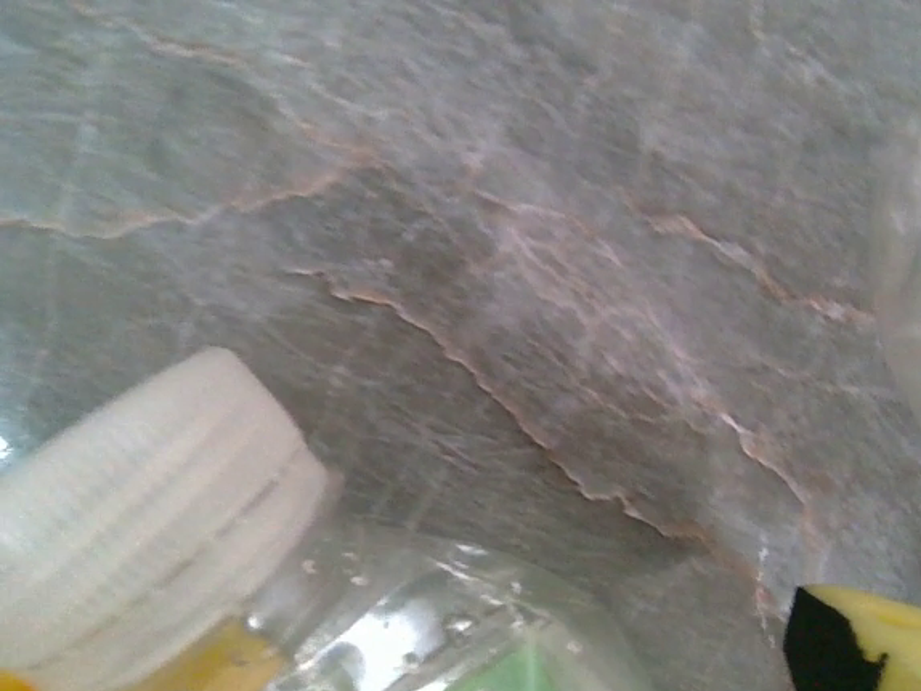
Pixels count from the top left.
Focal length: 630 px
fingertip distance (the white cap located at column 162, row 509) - 50 millimeters
